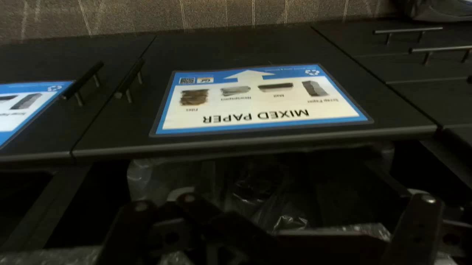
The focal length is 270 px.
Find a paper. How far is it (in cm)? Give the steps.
Location: (248, 98)
Opposite edges: (163, 103), (345, 93)
Size in pixels = sqrt((345 - 163)^2 + (103 - 93)^2) = 182 px
Physical size ≈ 28.7 cm
Depth = focal length * physical size / size in pixels = 270 * 28.7 / 182 = 42.6 cm
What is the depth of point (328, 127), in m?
0.35
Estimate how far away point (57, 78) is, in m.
0.53
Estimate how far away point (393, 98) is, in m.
0.41
